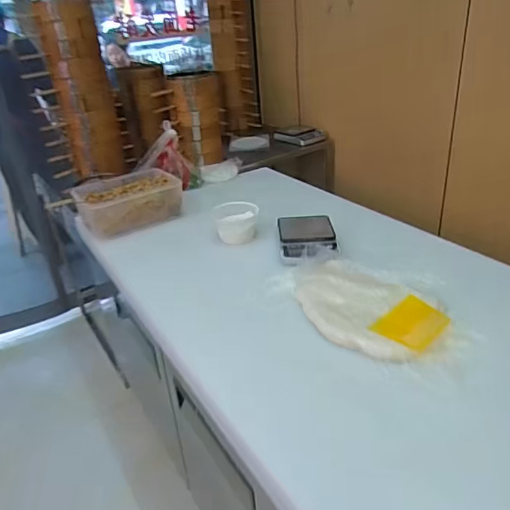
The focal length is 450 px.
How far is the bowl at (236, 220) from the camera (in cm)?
134.1
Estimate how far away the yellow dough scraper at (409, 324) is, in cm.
88.3
